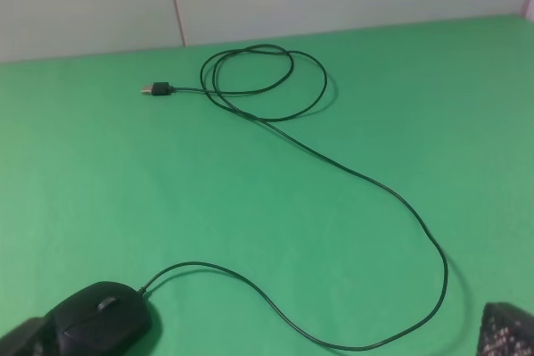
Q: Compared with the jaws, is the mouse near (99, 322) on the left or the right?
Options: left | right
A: left
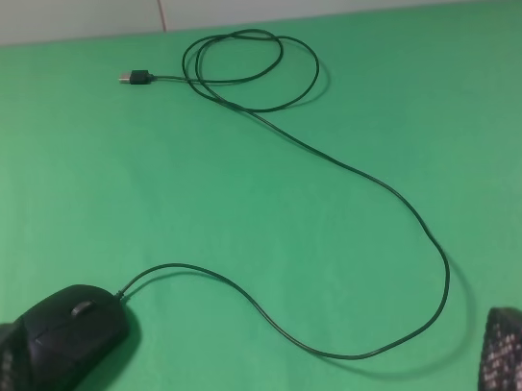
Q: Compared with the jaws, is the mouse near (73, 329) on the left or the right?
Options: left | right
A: left
